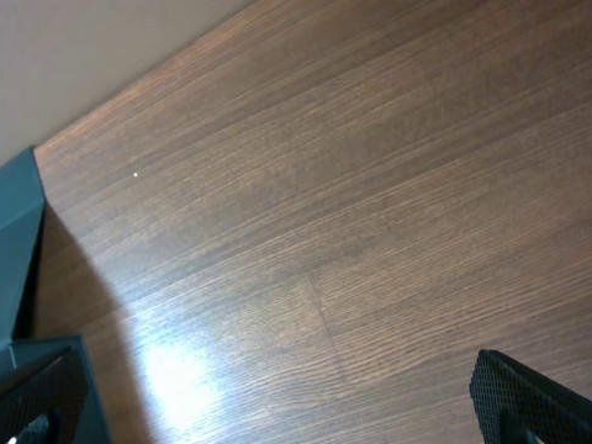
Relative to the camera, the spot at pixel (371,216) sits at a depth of 34.9 cm.
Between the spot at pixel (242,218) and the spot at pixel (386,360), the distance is 17.9 cm.
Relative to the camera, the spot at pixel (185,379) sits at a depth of 37.1 cm.
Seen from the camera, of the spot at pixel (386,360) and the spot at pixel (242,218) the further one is the spot at pixel (242,218).
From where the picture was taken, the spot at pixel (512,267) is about 31.4 cm away.
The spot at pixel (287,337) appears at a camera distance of 35.1 cm.
